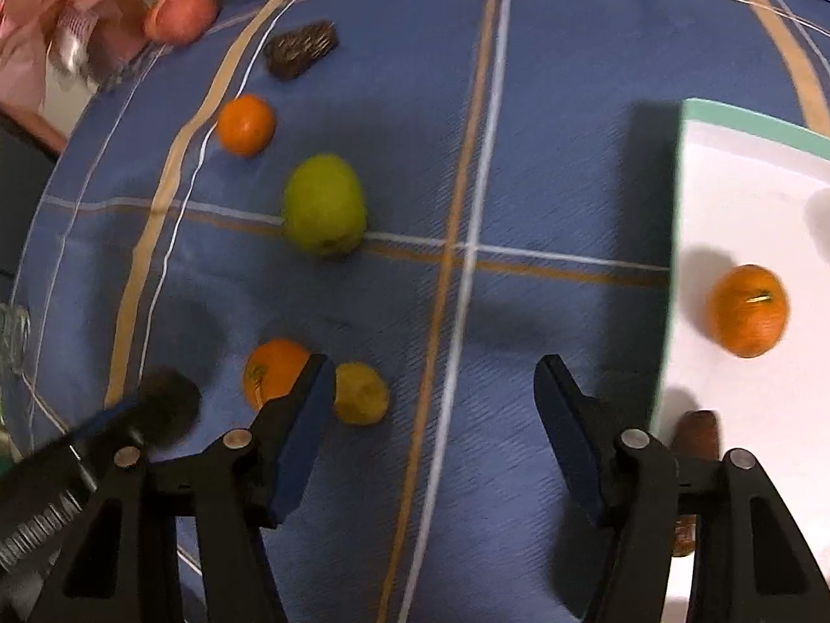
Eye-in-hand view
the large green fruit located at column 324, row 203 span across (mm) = 36
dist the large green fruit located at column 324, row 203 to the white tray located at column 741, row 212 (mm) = 185
